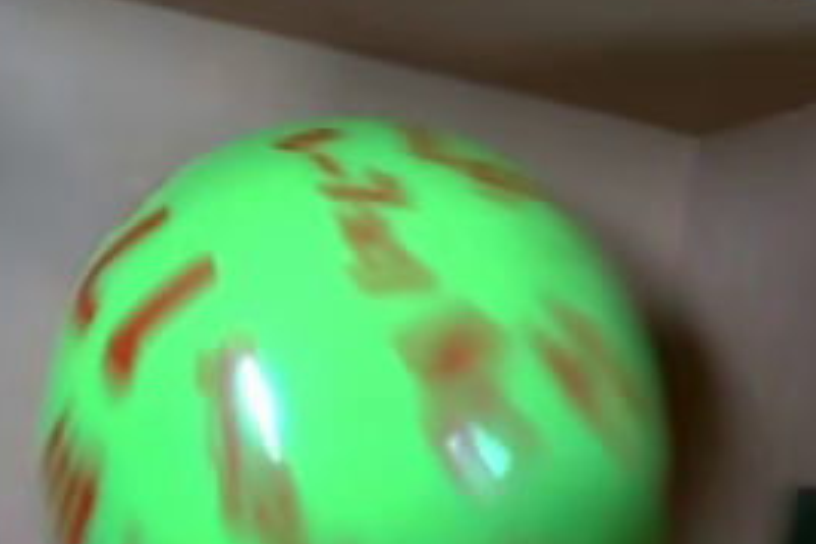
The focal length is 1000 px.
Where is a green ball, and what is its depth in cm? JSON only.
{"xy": [356, 435], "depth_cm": 9.7}
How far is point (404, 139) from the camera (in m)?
0.122
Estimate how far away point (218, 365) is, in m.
0.099
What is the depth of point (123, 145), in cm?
17.1
